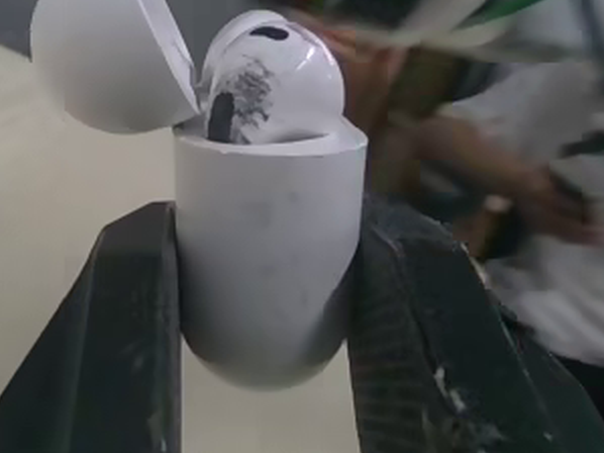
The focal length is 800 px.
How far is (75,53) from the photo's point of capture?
0.08 m

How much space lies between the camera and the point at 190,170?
0.262 ft

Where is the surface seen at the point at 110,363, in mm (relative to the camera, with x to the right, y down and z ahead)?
(-16, 11, 65)

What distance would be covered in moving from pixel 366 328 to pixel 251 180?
0.065ft

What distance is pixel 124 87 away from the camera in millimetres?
79

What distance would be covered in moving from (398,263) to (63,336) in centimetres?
3.2

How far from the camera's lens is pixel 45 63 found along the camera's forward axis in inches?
3.12

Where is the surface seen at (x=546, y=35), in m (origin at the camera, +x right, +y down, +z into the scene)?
(0.080, -0.064, 0.270)

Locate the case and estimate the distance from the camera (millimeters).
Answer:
[265,253], 80 millimeters

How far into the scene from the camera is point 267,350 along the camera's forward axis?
8.4 cm

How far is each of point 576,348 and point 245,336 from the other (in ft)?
3.33

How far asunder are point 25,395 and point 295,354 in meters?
0.03

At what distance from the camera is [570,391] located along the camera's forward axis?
69mm

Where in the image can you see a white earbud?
[265,79]

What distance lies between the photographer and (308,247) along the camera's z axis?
80 mm

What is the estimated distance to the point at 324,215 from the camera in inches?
3.16

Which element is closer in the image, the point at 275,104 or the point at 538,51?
the point at 275,104

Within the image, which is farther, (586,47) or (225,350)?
(586,47)
